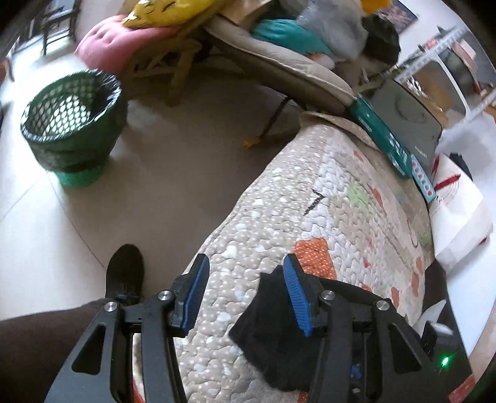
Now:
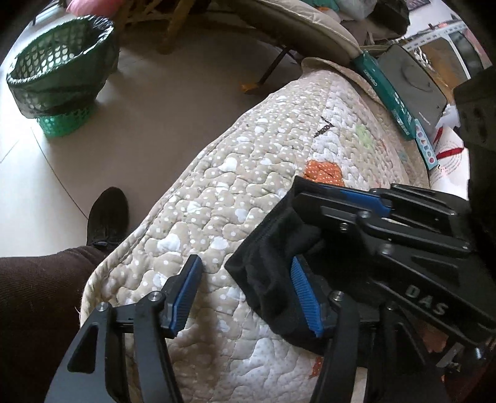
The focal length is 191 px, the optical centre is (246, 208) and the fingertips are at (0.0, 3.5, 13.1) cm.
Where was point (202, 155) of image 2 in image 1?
[208, 242]
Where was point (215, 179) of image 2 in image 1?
[220, 264]
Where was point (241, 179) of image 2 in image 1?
[239, 265]
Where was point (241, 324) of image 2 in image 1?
[239, 370]
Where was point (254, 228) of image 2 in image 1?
[249, 304]
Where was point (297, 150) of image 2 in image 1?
[288, 232]
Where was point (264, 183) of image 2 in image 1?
[258, 268]
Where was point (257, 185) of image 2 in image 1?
[252, 270]
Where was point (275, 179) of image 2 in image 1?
[266, 264]
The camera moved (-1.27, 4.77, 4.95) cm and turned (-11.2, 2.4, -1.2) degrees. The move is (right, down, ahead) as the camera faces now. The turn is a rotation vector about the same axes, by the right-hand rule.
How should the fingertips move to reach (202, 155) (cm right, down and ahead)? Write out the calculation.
Same point in image 1: (208, 242)
Lens distortion: small
Corrected for the turn = (208, 242) rotated by (11.2, -2.4, 1.2) degrees = (200, 204)
Disparity in y = 204 - 155 = 49 px
Pixels from centre = 204 - 208 = -4 px
Depth = (focal length * move down - pixels from centre * move ahead) / disparity = (191 * 4.77 - (-4) * 4.95) / 49 = (911.07 - (-19.8)) / 49 = 930.87 / 49 = 19.0 cm
Right of the camera: about -4.6 cm
Down from the camera: about -5.5 cm
Offset = (right, down, depth) - fingertips = (-4.6, -5.5, 19.0) - (0.0, 3.5, 13.1) = (-4.6, -9.0, 5.9) cm
Between the fingers? no
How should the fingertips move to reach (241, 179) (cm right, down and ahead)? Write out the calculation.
Same point in image 1: (239, 265)
Lens distortion: small
Corrected for the turn = (239, 265) rotated by (11.2, -2.4, 1.2) degrees = (231, 226)
Disparity in y = 226 - 179 = 47 px
Pixels from centre = 226 - 208 = 18 px
Depth = (focal length * move down - pixels from centre * move ahead) / disparity = (191 * 4.77 - 18 * 4.95) / 47 = (911.07 - 89.1) / 47 = 821.97 / 47 = 17.5 cm
Right of the camera = (x - centre x) * depth / focal length = (241 - 246) * 17.5 / 191 = -0.5 cm
Down from the camera = (y - centre y) * depth / focal length = (179 - 208) * 17.5 / 191 = -2.7 cm
Offset = (right, down, depth) - fingertips = (-0.5, -2.7, 17.5) - (0.0, 3.5, 13.1) = (-0.5, -6.2, 4.4) cm
Between the fingers? no
